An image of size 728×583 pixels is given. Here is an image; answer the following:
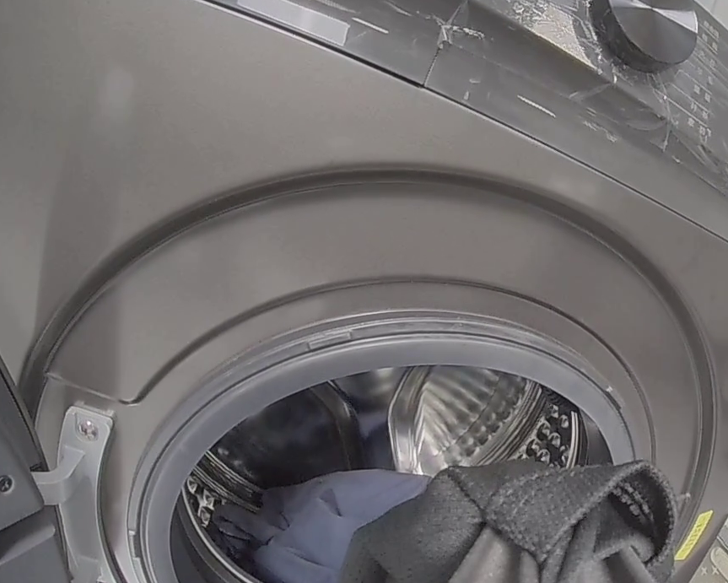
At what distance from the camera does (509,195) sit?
189 mm

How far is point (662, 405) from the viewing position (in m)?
0.24

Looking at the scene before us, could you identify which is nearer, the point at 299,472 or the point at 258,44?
the point at 258,44

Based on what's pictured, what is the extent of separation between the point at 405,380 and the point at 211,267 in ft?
1.16

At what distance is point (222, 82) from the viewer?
16.5 centimetres

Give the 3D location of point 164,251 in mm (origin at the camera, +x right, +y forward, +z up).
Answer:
(-84, 190, 16)

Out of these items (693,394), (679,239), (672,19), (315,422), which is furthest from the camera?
(315,422)

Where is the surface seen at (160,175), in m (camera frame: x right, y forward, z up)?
(-0.082, 0.175, 0.043)

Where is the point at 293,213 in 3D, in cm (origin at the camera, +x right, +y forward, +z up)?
(-3.0, 18.9, 3.2)

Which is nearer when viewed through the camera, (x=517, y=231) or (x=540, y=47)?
(x=540, y=47)

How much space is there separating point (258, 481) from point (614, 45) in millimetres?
623

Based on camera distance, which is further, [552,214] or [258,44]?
[552,214]

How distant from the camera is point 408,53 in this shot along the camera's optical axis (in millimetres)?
161

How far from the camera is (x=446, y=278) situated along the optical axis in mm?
204

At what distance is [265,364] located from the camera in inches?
7.99

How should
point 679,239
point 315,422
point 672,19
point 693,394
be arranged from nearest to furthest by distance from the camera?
point 672,19 → point 679,239 → point 693,394 → point 315,422

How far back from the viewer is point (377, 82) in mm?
166

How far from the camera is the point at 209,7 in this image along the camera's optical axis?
155 mm

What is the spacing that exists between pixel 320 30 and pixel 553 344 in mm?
183

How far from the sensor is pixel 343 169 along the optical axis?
0.585ft

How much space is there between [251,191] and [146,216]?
0.04m

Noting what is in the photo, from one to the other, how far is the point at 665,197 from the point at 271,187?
0.19 meters

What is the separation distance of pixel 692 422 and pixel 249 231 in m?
0.30
